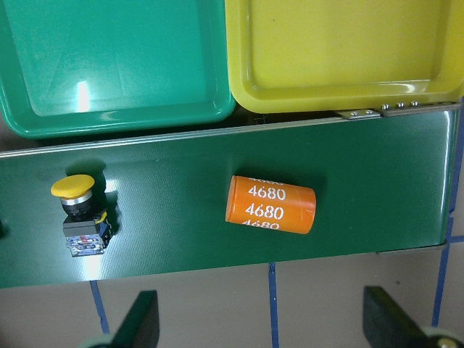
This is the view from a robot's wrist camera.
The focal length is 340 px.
Operator: When the orange cylinder seen at <258, 203> and the yellow button seen at <73, 186> are slid together sideways, which edge of the orange cylinder seen at <258, 203> makes contact, left or right?
Robot: left
Operator: Suppose the yellow button seen at <73, 186> gets carried past the orange cylinder seen at <258, 203> to its far side. Would it go right or left across the image?
Robot: right
